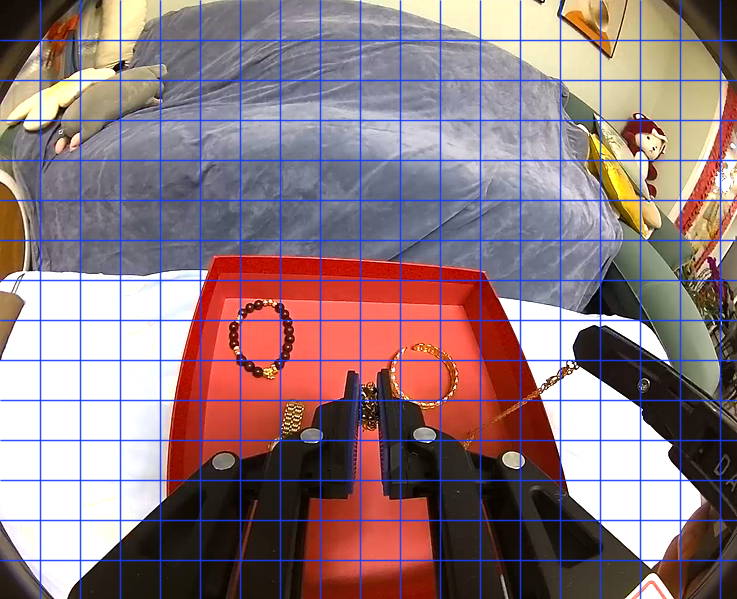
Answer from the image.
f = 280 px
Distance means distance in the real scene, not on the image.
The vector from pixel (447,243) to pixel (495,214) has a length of 6.2 inches.
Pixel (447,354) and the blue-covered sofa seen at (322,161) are 20.0 inches apart.
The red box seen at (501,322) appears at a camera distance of 8.9 inches.
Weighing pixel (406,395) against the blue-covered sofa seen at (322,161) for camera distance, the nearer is pixel (406,395).
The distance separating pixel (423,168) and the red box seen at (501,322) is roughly 19.6 inches.
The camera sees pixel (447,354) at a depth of 9.2 inches.
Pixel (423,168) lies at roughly 23.3 inches from the camera.
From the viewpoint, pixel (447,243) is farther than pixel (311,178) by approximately 5.2 inches.
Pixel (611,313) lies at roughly 33.5 inches from the camera.
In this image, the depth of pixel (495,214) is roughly 26.4 inches.
